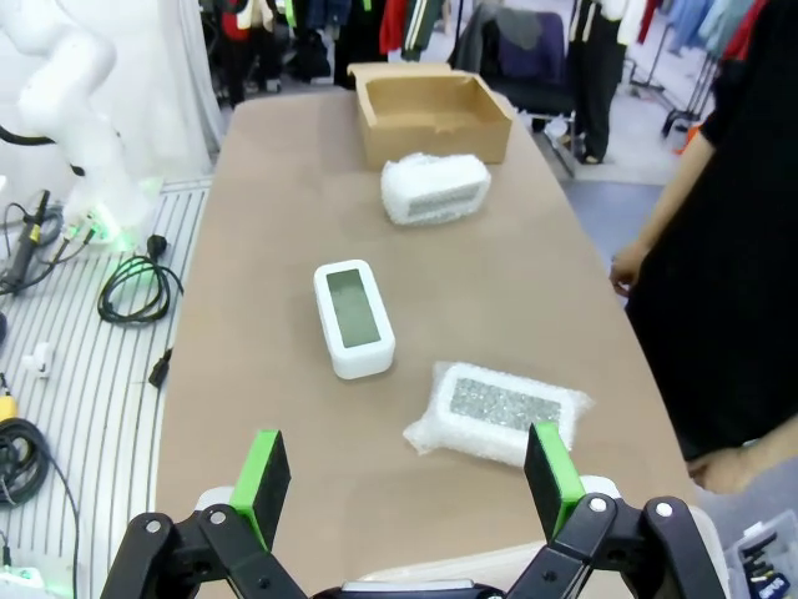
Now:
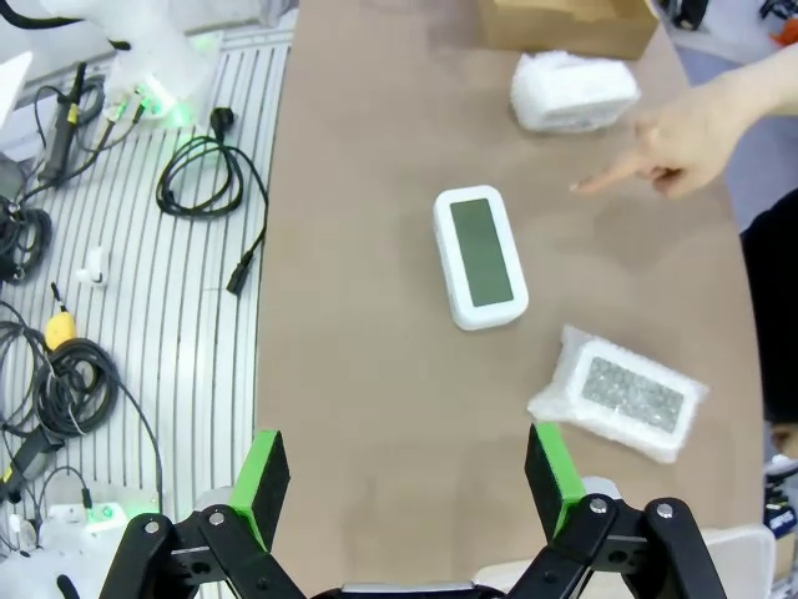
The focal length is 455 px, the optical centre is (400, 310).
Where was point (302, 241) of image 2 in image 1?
[208, 319]
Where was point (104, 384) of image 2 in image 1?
[36, 461]
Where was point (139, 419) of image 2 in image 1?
[64, 494]
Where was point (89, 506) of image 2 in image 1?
[8, 563]
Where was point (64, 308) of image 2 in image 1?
[8, 393]
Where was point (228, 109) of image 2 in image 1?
[163, 237]
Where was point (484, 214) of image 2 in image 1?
[353, 280]
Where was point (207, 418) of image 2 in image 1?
[125, 494]
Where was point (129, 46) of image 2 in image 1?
[86, 174]
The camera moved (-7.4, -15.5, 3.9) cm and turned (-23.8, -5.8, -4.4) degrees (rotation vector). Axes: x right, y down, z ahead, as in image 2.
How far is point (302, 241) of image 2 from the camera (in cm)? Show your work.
In image 1: (208, 319)
Lens distortion: too large to triangulate
Estimated depth ~ 48.1 cm
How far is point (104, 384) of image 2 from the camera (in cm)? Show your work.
In image 1: (36, 461)
Lens distortion: too large to triangulate
Estimated depth ~ 57.0 cm
